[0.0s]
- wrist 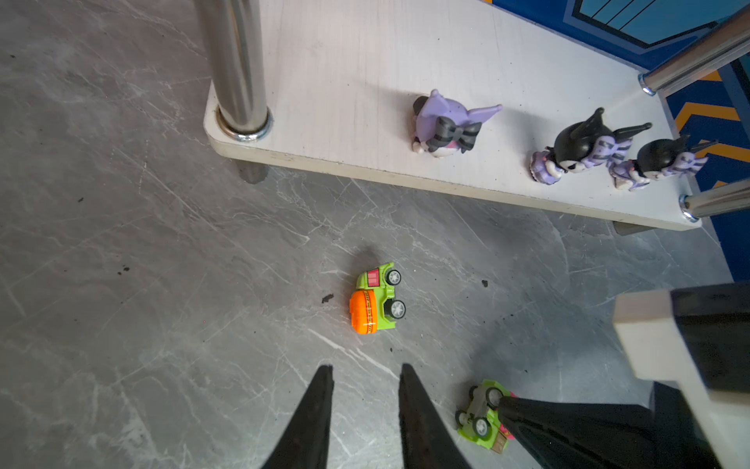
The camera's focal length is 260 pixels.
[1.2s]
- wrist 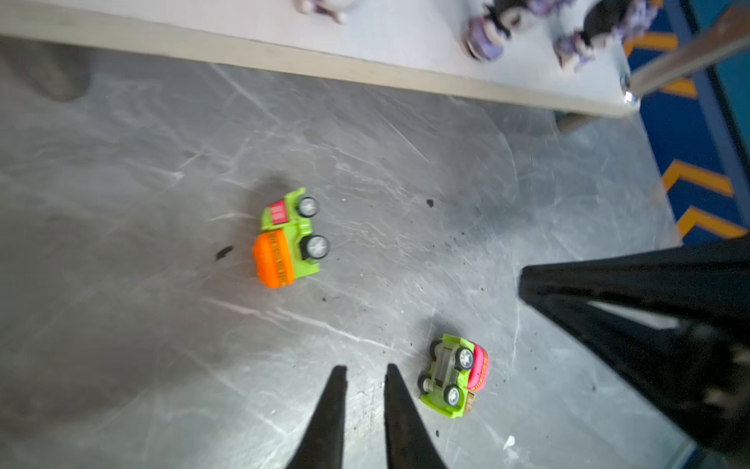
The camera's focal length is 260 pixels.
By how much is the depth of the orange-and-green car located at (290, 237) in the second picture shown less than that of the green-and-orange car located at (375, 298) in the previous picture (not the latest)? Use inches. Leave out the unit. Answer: 2.0
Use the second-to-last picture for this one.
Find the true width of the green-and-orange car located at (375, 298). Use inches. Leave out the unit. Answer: 1.4
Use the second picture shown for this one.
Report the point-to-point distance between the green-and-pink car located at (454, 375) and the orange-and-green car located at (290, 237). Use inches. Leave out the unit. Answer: 5.3
